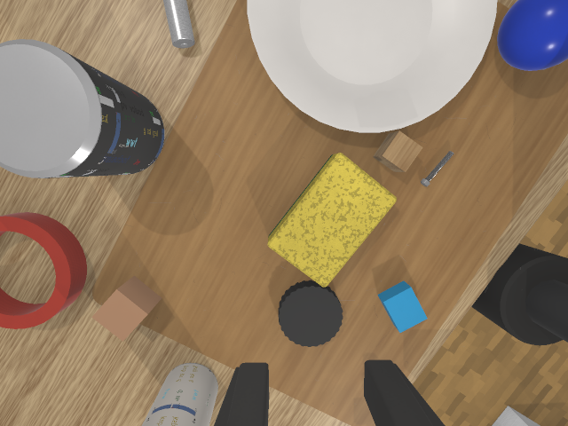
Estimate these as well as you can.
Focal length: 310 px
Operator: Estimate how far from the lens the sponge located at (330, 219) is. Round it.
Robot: Roughly 0.26m.
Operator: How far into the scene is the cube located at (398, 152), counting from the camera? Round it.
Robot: Roughly 0.26m.
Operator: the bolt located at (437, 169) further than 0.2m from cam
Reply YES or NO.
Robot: YES.
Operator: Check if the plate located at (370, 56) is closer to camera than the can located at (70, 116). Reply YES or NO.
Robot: NO.
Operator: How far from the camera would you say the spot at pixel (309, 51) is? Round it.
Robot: Roughly 0.27m.
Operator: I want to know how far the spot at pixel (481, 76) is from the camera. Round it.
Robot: Roughly 0.28m.
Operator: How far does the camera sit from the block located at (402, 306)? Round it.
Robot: Roughly 0.29m.
